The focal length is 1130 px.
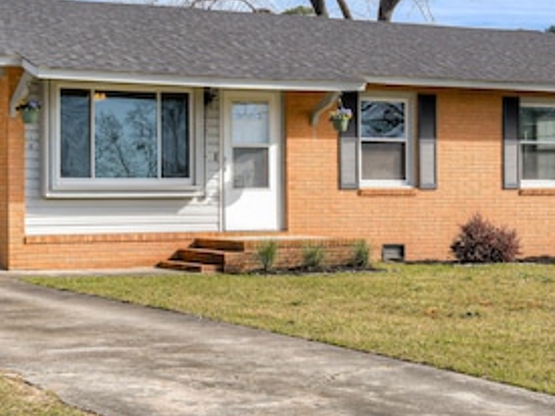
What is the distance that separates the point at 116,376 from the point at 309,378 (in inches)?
51.4

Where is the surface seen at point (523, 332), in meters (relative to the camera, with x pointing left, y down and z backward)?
(-2.16, 1.09, -10.17)

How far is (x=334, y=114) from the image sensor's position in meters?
18.1

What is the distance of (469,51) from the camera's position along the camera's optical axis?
2183 cm

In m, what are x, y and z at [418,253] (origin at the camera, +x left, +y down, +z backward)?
(-2.39, 0.77, -19.47)

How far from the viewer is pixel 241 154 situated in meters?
17.9

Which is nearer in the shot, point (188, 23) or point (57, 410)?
point (57, 410)

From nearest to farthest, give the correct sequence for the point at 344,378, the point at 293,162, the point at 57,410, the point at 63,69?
the point at 57,410
the point at 344,378
the point at 63,69
the point at 293,162

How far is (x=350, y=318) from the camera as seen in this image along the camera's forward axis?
11.0 metres

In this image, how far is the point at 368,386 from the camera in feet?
24.4

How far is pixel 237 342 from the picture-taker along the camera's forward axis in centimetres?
928

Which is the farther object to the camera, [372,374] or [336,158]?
[336,158]

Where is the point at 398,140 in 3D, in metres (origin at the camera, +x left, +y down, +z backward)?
(-2.05, -1.16, -19.46)

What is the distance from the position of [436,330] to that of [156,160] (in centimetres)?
779

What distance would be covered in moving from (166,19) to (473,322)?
11.2 m

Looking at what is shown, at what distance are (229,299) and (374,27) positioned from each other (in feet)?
39.2

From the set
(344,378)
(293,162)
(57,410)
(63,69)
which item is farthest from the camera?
(293,162)

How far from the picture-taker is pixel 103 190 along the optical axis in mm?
16368

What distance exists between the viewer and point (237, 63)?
17.5 m

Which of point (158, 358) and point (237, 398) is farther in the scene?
point (158, 358)

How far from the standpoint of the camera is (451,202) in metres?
19.8

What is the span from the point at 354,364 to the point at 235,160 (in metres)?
9.80

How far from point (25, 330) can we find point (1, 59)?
259 inches
